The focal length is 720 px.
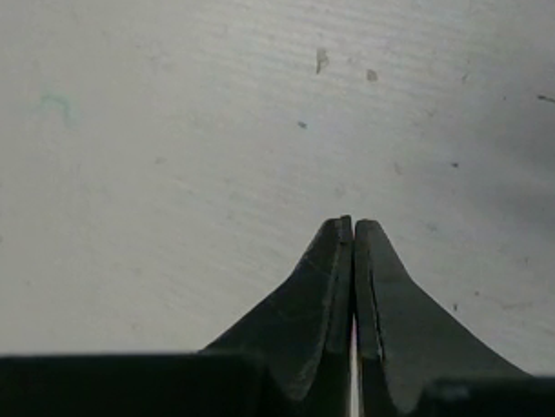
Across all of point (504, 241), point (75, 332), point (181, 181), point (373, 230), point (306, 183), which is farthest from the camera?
point (75, 332)

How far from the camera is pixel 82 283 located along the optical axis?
0.933 feet

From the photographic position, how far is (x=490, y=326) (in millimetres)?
196

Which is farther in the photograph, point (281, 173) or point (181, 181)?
point (181, 181)

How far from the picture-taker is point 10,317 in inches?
12.61

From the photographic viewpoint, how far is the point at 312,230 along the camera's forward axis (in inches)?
8.50

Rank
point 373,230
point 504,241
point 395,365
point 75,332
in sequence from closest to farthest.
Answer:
1. point 395,365
2. point 373,230
3. point 504,241
4. point 75,332

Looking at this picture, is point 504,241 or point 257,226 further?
point 257,226

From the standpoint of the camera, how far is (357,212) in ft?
0.67

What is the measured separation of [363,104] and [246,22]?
0.134ft

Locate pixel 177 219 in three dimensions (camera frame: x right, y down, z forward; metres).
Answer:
(-0.033, 0.003, 0.244)

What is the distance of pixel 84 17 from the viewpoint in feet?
0.76

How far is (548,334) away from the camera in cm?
18.7

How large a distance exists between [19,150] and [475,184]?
0.17 meters

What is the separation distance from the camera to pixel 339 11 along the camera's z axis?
183mm

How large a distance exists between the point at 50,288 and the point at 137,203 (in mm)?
70

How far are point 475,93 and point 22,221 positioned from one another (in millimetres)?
190

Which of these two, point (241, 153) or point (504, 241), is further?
point (241, 153)

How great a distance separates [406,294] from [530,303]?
0.10 meters

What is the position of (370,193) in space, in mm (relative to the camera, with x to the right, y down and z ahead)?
(26, -4, 200)

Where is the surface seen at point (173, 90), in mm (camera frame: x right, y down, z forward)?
(-31, -36, 223)

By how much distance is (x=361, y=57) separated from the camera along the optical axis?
7.27 inches
